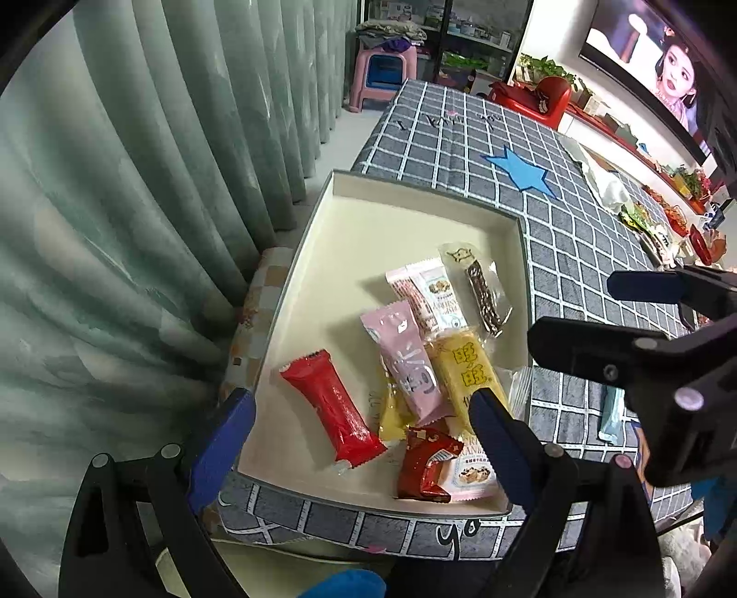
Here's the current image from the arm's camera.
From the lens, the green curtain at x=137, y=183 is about 268 millimetres away.
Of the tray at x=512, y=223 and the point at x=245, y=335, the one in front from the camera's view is the tray at x=512, y=223.
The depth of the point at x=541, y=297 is 257 millimetres.
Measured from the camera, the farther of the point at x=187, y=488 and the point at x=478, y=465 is the point at x=478, y=465.
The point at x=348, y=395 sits 199 millimetres from the camera.
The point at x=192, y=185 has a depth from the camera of 389 millimetres.
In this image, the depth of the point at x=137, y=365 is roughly 373 millimetres.
